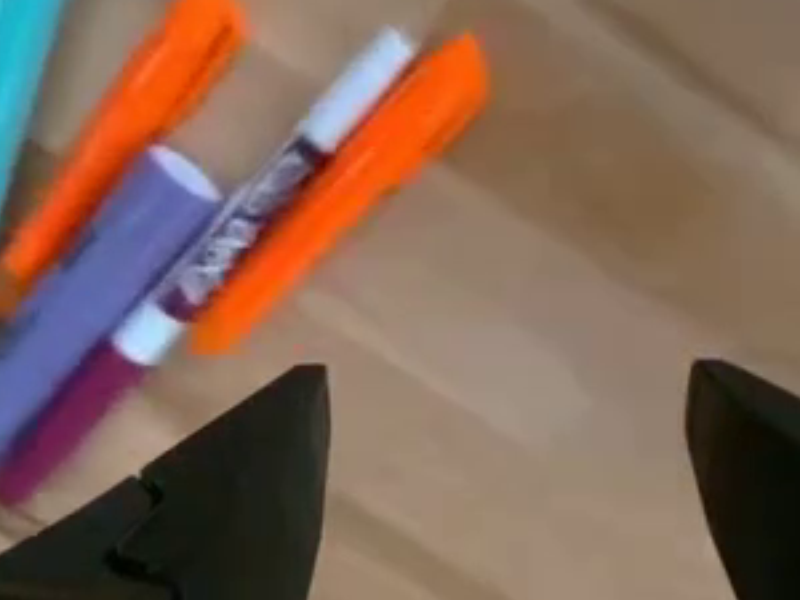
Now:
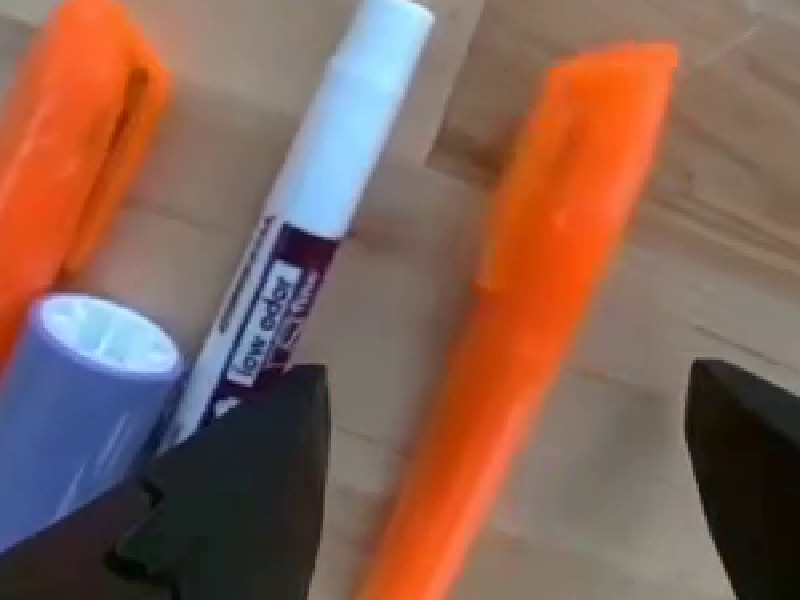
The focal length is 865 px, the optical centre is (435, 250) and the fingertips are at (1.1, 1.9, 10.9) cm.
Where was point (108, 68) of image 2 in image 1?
[211, 22]
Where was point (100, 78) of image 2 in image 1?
[206, 27]
